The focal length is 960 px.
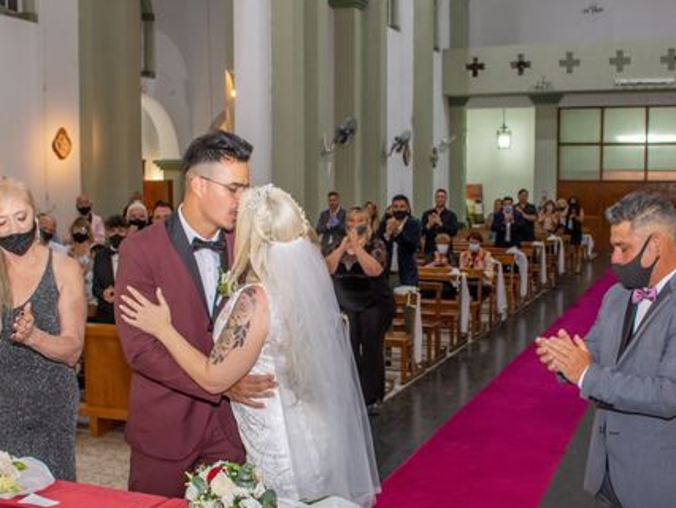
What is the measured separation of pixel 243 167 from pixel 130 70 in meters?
12.9

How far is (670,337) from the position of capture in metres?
3.21

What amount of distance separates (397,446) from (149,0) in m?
15.5

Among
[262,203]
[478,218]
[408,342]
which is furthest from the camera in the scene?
[478,218]

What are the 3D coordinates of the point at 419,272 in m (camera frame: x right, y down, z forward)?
(0.98, 0.22, 11.49)

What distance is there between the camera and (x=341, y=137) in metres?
16.8

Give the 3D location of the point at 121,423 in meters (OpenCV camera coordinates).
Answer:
(-1.81, 1.41, 8.00)

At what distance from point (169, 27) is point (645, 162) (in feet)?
41.1

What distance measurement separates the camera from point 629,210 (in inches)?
130

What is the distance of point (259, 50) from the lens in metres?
13.0

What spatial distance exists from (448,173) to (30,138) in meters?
11.8

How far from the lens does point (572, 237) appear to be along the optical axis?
20.0 m

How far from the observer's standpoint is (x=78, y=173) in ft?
51.5

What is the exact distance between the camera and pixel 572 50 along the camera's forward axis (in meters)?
23.1

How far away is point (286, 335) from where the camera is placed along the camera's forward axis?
302 cm

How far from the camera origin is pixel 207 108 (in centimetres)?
2087

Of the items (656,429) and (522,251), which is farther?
(522,251)

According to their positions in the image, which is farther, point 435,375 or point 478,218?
point 478,218

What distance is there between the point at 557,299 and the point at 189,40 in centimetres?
1020

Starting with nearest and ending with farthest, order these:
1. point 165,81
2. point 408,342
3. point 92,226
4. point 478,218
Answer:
point 408,342
point 92,226
point 165,81
point 478,218

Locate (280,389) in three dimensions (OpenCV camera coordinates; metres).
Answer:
(-0.19, 0.43, 3.05)

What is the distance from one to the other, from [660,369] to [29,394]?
2435 millimetres
